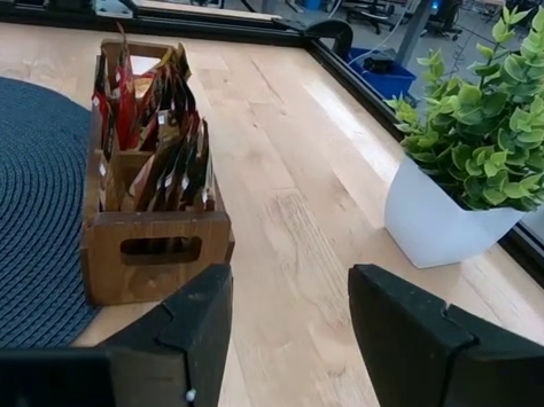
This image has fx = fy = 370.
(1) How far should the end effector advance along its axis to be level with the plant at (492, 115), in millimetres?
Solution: About 111 millimetres, forward only.
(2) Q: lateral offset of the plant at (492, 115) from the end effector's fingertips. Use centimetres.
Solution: Something like 12.0 centimetres right.
